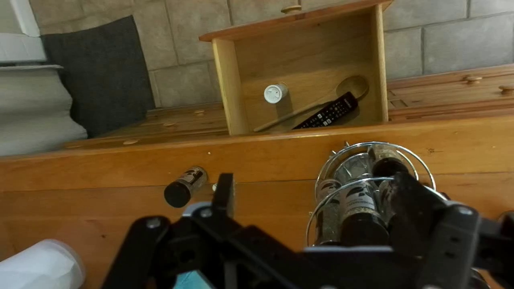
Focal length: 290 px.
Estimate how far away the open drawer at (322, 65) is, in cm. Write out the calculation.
Physical size: about 33.7 cm
Edge pixels: (218, 75), (384, 60)
Size in the image = sqrt((384 - 218)^2 + (75 - 60)^2) = 167 px
Distance = focal length * physical size / size in the image = 290 * 33.7 / 167 = 58.5 cm
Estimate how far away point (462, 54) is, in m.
1.14
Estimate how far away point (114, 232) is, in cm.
70.0
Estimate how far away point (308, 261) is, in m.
0.08
